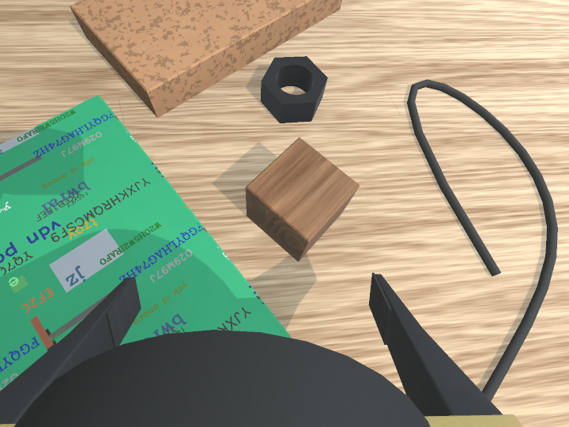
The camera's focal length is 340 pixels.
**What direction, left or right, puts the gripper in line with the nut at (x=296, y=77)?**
right

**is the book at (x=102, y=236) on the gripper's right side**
no

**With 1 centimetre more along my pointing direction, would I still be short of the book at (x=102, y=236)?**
yes

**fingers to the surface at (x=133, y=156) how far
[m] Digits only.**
0.084

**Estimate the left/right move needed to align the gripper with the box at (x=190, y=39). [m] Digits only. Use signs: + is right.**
-0.038

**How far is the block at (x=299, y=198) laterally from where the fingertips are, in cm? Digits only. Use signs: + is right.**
1.7

